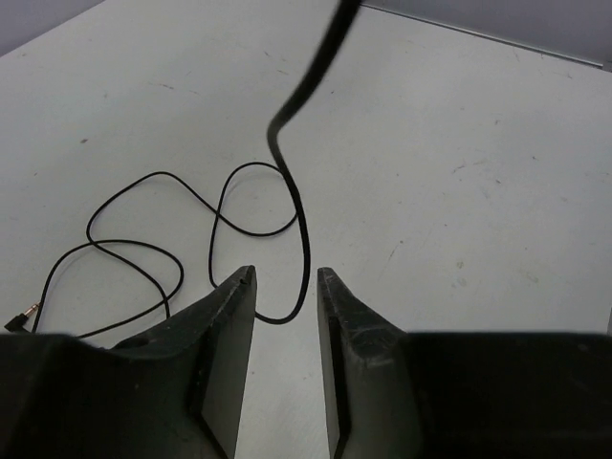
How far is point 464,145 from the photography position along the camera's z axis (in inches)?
14.39

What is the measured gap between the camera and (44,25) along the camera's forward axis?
50.3cm

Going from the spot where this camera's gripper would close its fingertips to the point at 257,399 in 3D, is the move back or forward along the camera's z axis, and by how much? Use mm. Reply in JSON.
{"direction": "forward", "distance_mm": 95}

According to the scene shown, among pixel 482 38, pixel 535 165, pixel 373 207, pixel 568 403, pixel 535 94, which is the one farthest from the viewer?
pixel 482 38

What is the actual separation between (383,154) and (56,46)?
447 millimetres

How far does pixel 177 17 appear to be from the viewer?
1.694 ft

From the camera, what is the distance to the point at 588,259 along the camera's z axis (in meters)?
0.294

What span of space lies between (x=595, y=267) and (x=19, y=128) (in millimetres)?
557

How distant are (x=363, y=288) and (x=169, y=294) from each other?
0.148 meters

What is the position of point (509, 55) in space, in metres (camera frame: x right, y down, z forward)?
(0.253, -0.213, 0.447)

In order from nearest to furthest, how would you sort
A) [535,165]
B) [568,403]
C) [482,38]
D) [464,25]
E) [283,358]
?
[568,403], [283,358], [535,165], [482,38], [464,25]

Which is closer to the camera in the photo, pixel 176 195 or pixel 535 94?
pixel 176 195

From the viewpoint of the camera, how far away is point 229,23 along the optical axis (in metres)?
0.505

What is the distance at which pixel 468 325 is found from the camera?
26.7 cm

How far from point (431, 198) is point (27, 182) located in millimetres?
377

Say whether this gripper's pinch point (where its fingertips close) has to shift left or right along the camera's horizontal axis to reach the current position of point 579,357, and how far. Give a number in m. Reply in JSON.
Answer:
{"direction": "right", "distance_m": 0.030}

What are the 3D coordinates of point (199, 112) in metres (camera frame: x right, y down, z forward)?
(-0.107, -0.130, 0.404)

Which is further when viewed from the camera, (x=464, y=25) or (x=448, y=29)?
(x=464, y=25)

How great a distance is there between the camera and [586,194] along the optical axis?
32.9 centimetres

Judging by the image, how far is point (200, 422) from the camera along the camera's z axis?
68 mm

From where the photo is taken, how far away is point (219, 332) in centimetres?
8.3

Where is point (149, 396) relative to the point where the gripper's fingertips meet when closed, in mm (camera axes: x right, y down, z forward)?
(-15, 6, -98)

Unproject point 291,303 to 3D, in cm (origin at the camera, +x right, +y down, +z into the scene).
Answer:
(-0.6, 5.2, 28.0)

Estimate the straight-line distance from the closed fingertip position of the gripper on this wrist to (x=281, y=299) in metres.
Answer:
0.137

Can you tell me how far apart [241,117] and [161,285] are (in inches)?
7.88

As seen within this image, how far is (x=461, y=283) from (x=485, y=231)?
0.184 feet

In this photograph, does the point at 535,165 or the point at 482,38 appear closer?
the point at 535,165
